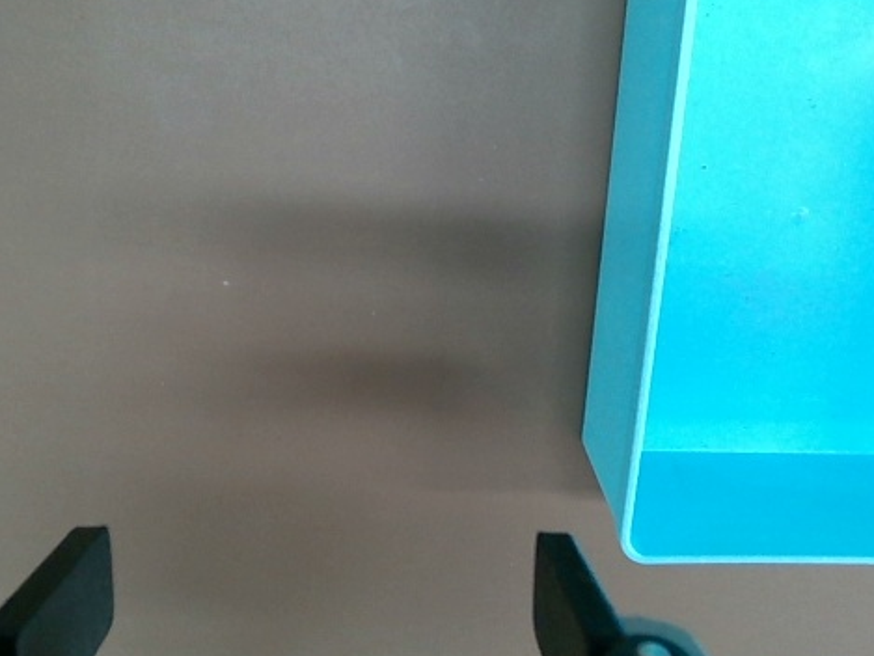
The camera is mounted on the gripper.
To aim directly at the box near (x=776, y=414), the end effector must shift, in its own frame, down.
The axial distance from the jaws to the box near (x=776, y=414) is 11 inches.
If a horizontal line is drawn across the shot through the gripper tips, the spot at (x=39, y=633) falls below it.
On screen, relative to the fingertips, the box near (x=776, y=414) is higher.
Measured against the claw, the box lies right.
